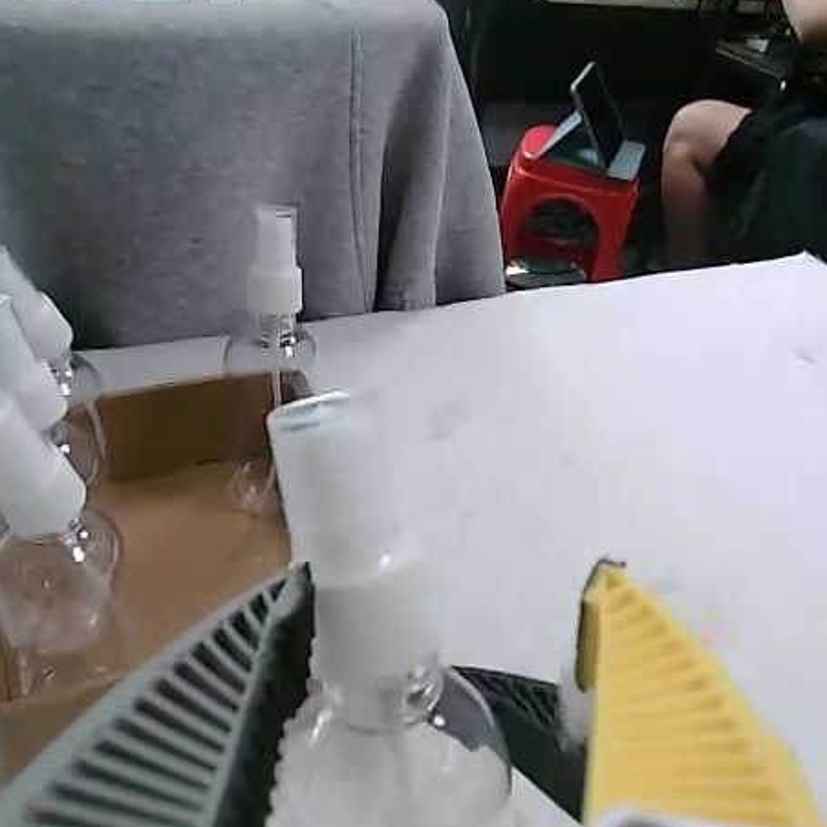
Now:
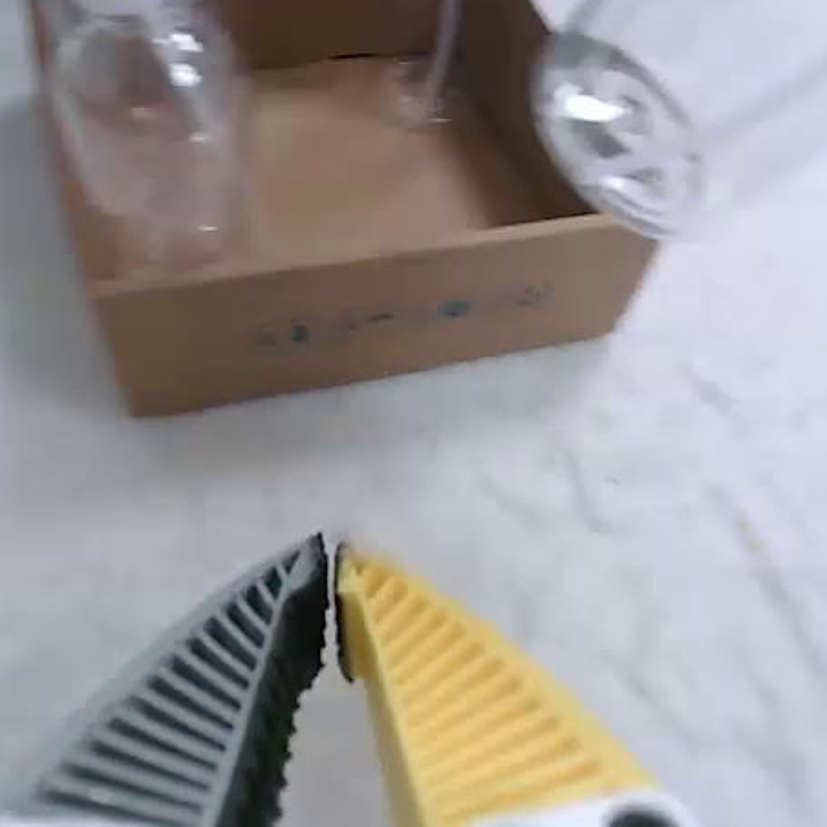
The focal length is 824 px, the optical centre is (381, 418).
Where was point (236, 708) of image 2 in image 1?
on the gripper
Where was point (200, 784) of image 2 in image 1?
on the gripper
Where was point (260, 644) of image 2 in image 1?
on the gripper
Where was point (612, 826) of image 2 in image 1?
on the gripper
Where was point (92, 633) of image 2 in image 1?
out of view
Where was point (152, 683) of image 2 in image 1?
on the gripper
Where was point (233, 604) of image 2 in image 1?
on the gripper
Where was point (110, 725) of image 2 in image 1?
on the gripper
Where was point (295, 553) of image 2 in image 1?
on the gripper
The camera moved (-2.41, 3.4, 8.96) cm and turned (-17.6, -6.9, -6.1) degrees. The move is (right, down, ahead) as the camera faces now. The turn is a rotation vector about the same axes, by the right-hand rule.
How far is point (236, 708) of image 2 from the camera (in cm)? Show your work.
Match in image 1: it moves with the camera, so can't triangulate
Depth ≈ 9.7 cm
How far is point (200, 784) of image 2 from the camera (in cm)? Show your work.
Match in image 1: it moves with the camera, so can't triangulate
Depth ≈ 8.4 cm
